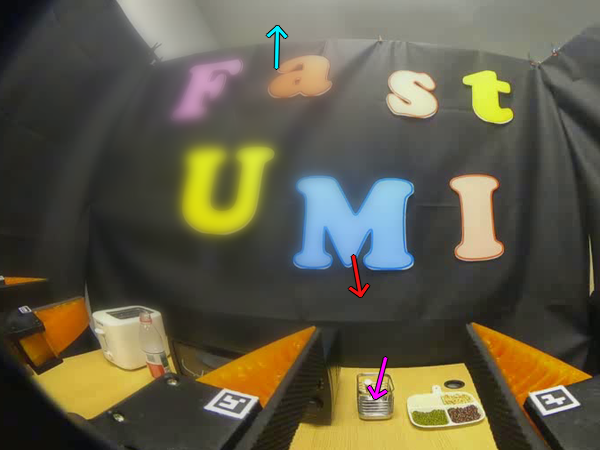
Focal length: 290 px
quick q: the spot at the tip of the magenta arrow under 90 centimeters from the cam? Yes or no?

Yes

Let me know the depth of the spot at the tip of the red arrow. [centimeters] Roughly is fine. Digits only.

79

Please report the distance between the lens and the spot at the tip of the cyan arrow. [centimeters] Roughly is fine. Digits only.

191

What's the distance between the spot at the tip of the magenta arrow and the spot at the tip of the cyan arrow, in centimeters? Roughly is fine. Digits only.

271

